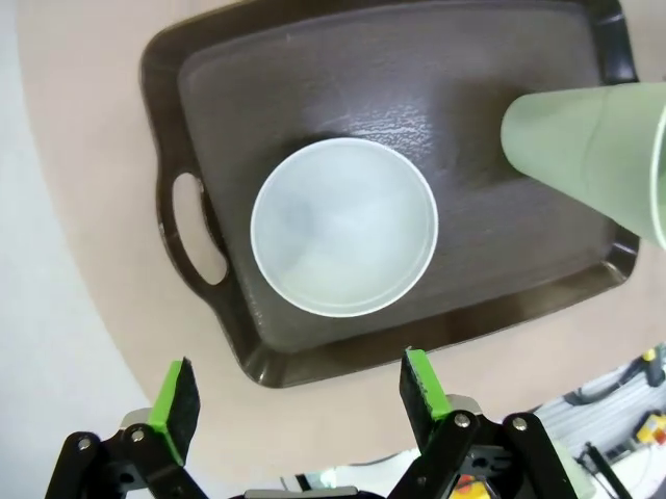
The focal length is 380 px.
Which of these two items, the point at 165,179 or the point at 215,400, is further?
the point at 215,400

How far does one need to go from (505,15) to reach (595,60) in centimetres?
9.8

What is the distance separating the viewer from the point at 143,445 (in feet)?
0.277

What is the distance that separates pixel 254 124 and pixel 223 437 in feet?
1.014

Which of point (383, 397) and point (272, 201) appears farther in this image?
point (383, 397)

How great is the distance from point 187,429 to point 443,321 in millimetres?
245

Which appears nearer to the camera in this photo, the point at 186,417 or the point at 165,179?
the point at 186,417

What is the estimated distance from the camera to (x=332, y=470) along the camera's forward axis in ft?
1.806

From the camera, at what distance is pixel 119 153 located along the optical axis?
0.825ft

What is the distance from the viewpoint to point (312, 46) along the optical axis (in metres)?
0.231

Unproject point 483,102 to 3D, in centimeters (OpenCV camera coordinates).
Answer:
(11.8, -11.5, 24.8)

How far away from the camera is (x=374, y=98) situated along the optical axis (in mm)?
246

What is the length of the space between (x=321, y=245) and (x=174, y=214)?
0.349ft

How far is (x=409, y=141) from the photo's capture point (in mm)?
258

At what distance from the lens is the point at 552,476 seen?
0.237 ft

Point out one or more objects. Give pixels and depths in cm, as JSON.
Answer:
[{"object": "white bowl", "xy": [343, 225], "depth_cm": 26.7}]

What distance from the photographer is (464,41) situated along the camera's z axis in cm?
23.0

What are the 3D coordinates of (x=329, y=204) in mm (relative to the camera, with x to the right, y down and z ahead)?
(3, -37, 261)
